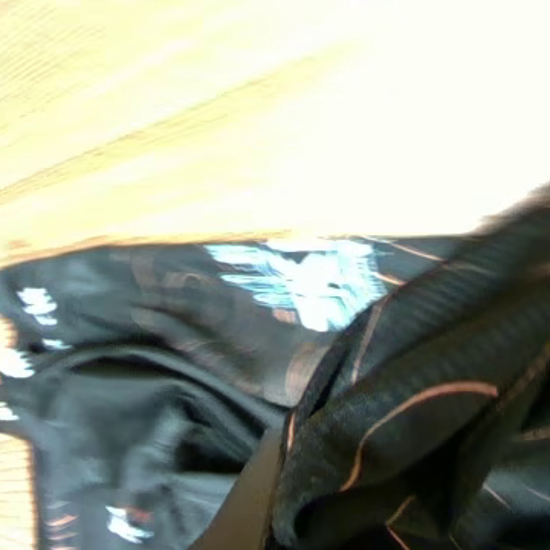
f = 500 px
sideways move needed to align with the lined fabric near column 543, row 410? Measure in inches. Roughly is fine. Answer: Right by 3 inches.
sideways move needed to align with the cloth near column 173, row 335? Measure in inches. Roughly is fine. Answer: Left by 2 inches.
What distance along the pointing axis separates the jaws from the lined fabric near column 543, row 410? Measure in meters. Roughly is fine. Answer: 0.04 meters.
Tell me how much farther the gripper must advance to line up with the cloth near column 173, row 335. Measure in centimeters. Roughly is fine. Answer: 11 centimeters.
